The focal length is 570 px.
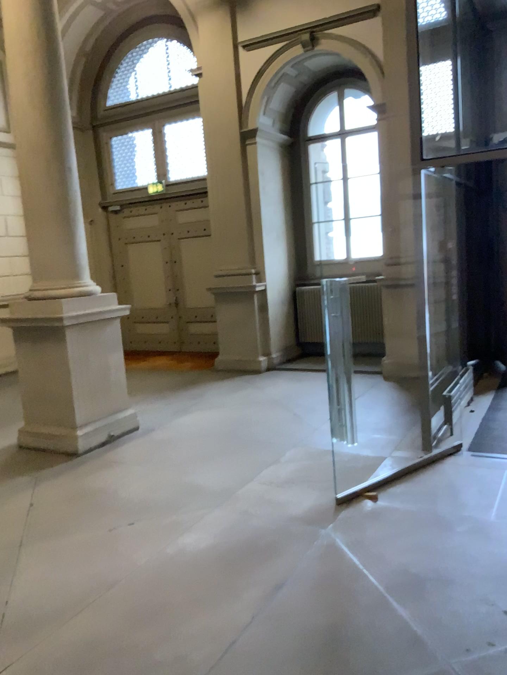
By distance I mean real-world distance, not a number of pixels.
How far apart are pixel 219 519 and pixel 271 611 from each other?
1062 mm

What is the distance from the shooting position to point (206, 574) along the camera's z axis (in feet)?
10.2

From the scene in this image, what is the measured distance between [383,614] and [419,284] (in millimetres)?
2676

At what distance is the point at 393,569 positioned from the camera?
119 inches

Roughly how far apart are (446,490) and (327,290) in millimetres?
1630

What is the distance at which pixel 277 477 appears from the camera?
14.4 ft

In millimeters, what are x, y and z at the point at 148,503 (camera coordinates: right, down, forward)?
(-768, 1212, 4078)

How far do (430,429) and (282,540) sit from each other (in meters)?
1.82

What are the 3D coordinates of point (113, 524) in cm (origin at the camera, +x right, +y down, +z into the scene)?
(-94, 127, 378)

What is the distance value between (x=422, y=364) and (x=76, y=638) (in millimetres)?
3215

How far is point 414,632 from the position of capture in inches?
98.9

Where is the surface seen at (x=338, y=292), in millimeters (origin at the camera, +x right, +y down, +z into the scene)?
(558, -287, 3789)

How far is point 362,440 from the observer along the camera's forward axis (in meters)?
4.92

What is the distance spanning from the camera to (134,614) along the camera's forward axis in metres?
2.81

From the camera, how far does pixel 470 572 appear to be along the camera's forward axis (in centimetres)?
295

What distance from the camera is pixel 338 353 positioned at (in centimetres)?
377

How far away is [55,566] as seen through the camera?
3301mm
